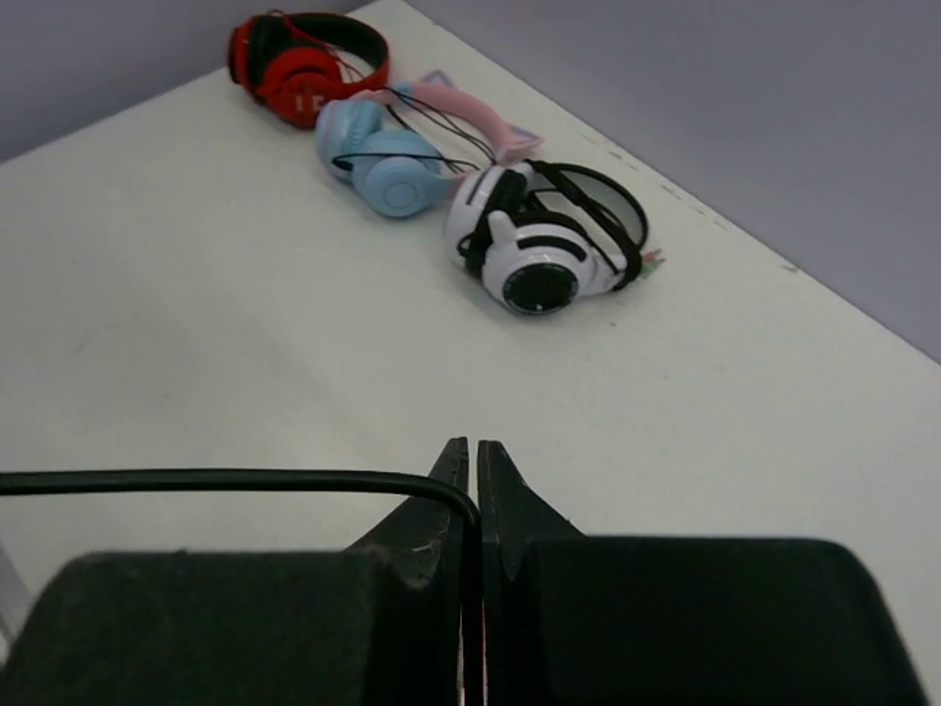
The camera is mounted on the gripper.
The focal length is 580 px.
Which of the ear cup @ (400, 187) or the headphones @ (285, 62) would a wiper moving downward from the image's top border reach sooner?

The headphones

If the image is covered over from the top downward, is the ear cup hidden before the headphones?

No

If the camera pans steadily, which direction, right or left, keeps the headphones in view the longest?

Left

